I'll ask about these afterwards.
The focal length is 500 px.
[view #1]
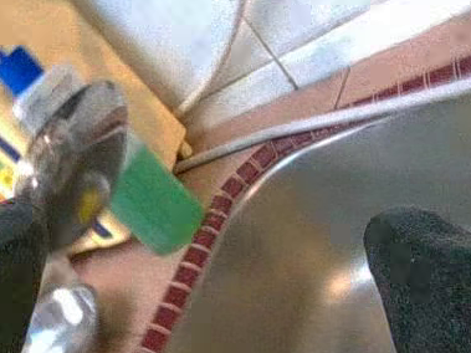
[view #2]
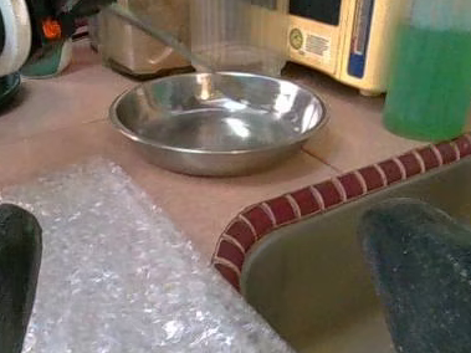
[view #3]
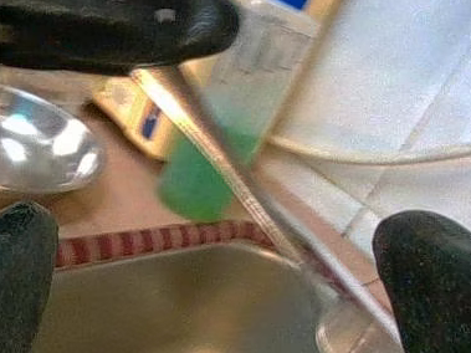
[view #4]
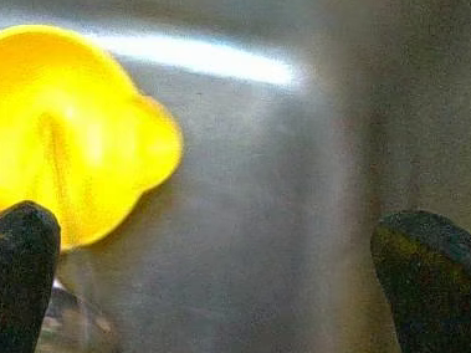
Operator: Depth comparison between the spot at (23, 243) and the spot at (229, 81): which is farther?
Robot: spot at (229, 81)
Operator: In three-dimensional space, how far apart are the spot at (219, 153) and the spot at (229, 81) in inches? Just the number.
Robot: 1.6
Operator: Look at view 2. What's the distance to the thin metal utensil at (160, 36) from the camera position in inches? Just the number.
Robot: 19.1
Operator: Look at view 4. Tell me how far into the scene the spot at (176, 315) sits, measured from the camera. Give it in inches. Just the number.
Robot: 7.6
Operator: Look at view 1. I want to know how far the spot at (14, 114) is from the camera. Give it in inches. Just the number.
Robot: 13.5
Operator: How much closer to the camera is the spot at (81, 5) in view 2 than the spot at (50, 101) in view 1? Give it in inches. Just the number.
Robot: 2.6
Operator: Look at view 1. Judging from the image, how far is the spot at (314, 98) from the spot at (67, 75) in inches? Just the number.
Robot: 8.0
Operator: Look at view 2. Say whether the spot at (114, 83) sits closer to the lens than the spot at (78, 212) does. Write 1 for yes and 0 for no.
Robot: 0
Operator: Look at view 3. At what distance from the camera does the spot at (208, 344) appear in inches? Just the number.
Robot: 17.1
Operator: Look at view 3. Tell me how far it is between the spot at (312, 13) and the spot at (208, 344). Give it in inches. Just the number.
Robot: 12.0
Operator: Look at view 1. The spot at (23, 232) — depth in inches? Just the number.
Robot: 3.2
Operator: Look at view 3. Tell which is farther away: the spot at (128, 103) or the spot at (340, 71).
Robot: spot at (340, 71)
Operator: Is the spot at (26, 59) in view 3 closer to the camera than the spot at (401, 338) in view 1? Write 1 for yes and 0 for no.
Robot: 0
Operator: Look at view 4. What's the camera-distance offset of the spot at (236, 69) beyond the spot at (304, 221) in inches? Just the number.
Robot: 1.7
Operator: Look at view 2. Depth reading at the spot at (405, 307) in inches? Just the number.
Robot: 3.4
